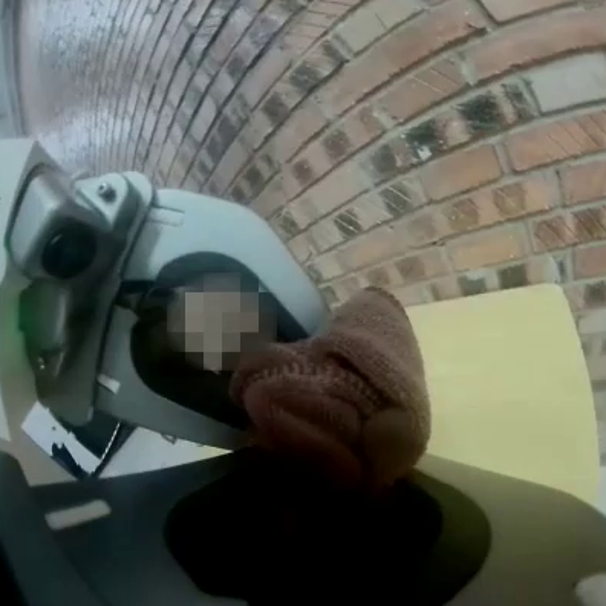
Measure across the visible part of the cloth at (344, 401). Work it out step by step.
Actual span ~ 6.1 cm
Edge pixels: (308, 337), (392, 484)
Span in the image = sqrt((392 - 308)**2 + (484 - 337)**2) = 169 px
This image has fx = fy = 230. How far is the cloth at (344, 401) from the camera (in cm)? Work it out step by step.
Depth = focal length * actual span / span in the image = 230 * 6.1 / 169 = 8.3 cm
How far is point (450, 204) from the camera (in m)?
0.294
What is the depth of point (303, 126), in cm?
30.5
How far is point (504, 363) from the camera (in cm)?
23.6
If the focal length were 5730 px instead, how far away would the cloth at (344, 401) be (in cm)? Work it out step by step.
Depth = focal length * actual span / span in the image = 5730 * 6.1 / 169 = 206.8 cm
